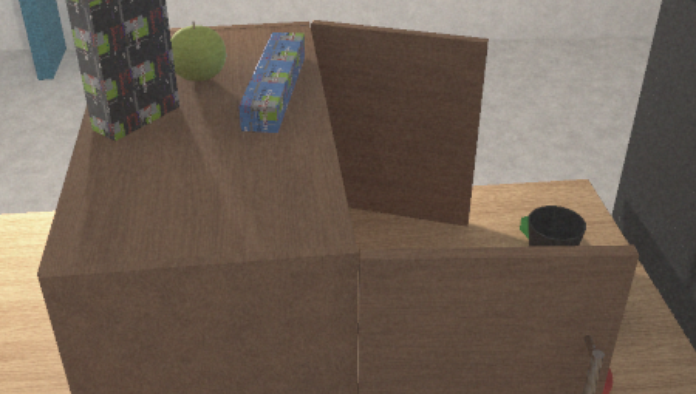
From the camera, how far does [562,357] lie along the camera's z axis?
0.80 metres

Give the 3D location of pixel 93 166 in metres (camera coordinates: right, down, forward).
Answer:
(-0.267, -0.033, 0.836)

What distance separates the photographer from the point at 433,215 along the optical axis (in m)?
1.27

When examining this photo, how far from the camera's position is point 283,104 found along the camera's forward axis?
2.997 ft

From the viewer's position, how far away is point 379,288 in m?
0.74

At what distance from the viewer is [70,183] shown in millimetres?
811

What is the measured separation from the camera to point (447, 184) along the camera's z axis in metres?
1.23

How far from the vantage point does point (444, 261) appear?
72.2 cm

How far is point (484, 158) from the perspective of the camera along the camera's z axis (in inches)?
111.30

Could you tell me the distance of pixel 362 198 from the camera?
1291 millimetres
